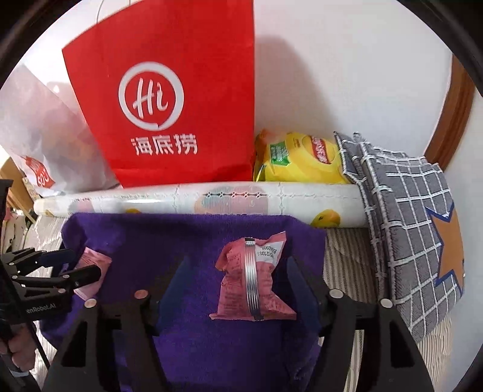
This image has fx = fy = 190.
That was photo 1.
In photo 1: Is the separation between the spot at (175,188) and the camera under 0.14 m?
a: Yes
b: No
b: No
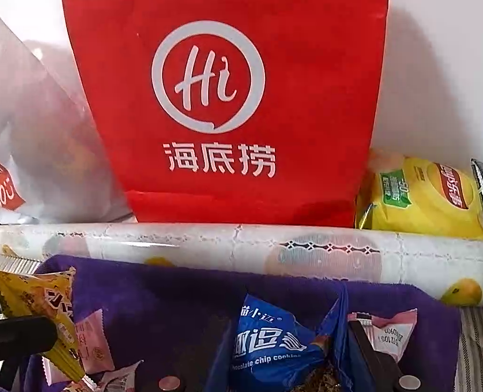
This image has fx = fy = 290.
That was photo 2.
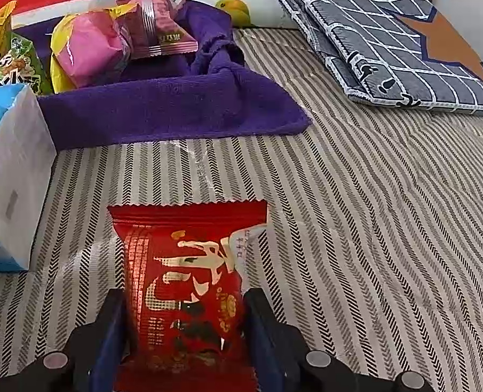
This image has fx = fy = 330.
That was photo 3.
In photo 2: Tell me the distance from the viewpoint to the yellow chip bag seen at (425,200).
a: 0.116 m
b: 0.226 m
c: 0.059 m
b: 0.226 m
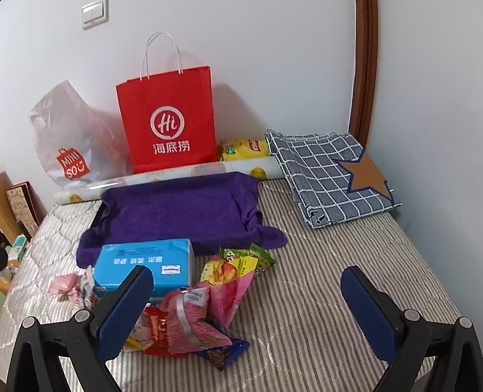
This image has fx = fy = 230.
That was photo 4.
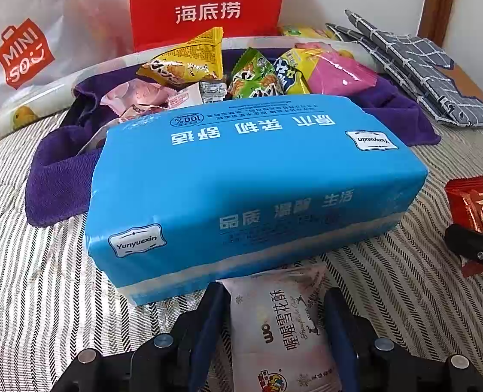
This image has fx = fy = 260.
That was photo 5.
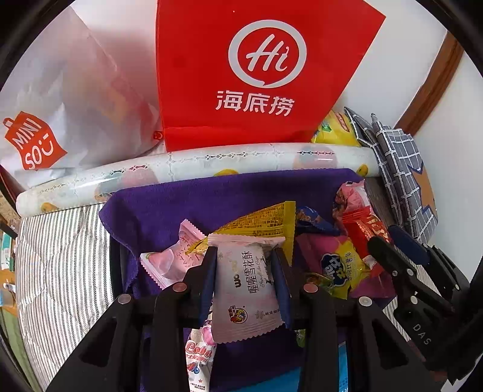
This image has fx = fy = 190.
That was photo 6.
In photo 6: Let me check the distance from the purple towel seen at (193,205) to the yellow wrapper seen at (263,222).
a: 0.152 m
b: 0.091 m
b: 0.091 m
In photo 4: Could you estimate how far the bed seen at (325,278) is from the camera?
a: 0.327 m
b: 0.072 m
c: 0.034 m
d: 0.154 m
a: 0.327 m
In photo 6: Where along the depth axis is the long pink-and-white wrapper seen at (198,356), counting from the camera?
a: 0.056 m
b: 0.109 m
b: 0.109 m
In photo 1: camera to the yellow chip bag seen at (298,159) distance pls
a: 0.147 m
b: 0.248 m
b: 0.248 m
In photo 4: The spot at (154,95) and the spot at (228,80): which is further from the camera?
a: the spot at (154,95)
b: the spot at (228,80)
b: the spot at (228,80)
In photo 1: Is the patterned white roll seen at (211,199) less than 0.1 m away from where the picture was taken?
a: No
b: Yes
a: No
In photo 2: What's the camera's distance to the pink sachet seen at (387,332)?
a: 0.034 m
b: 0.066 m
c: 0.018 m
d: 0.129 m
d: 0.129 m
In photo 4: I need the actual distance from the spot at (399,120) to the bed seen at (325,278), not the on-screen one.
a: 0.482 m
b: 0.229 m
a: 0.482 m
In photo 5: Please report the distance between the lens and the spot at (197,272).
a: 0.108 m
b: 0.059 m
a: 0.108 m
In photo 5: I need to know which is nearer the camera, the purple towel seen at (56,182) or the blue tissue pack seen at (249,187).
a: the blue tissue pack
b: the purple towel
a: the blue tissue pack
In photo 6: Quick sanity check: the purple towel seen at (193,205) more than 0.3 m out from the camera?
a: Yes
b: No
b: No
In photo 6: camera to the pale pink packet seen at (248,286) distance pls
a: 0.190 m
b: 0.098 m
b: 0.098 m
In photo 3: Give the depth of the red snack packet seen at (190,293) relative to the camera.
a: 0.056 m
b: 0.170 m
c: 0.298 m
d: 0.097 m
d: 0.097 m
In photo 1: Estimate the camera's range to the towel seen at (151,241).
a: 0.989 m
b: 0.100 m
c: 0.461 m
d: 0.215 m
d: 0.215 m
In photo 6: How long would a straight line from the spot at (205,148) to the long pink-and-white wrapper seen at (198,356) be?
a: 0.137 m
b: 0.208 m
b: 0.208 m
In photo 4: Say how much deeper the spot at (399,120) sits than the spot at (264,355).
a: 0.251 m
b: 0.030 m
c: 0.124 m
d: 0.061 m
a: 0.251 m
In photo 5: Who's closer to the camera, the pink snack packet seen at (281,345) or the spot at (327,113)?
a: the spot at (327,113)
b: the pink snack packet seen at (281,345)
b: the pink snack packet seen at (281,345)
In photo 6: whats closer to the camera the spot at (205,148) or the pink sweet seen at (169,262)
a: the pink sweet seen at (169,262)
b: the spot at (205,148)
a: the pink sweet seen at (169,262)
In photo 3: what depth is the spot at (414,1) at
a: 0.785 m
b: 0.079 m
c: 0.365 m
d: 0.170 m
c: 0.365 m
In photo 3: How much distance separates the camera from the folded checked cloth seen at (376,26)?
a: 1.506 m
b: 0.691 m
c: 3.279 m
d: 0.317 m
d: 0.317 m
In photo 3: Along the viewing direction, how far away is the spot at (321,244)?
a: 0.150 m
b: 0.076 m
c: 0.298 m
a: 0.150 m
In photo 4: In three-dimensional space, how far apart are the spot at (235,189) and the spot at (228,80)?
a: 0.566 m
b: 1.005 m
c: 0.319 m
c: 0.319 m
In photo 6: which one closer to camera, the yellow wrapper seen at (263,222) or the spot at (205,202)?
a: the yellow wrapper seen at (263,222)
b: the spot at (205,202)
a: the yellow wrapper seen at (263,222)
